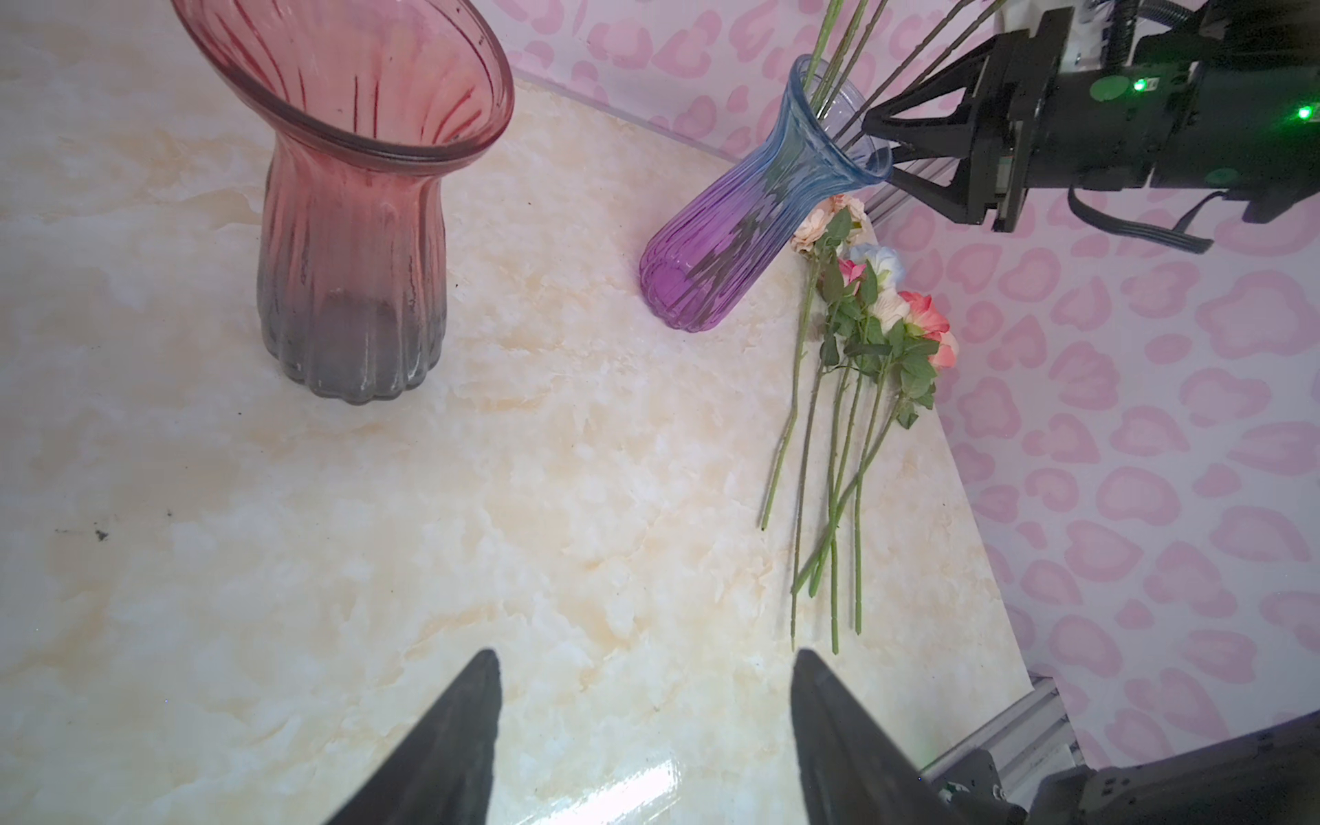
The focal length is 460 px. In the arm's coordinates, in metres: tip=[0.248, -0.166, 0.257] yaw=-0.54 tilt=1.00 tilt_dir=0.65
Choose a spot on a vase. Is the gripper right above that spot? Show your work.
Vase: pixel (712, 250)
Where the gripper would land: (437, 655)
Error right in the image ≈ 0.165 m
Error up in the image ≈ 0.304 m
Image right, in the arm's axes = (cos(yaw), sin(yaw)) = (cos(-0.54), sin(-0.54)) = (0.858, -0.514)
Image up, in the arm's axes = (-sin(yaw), cos(yaw)) = (0.514, 0.858)
Move = error right × image right + error up × image up = 0.165 × (0.858, -0.514) + 0.304 × (0.514, 0.858) = (0.298, 0.176) m
Target = tip + move = (0.248, -0.166) + (0.298, 0.176) = (0.546, 0.010) m
Length of the move = √(0.298² + 0.176²) = 0.346 m
Lined up (within 0.02 m)? 0.346 ≥ 0.02, so no
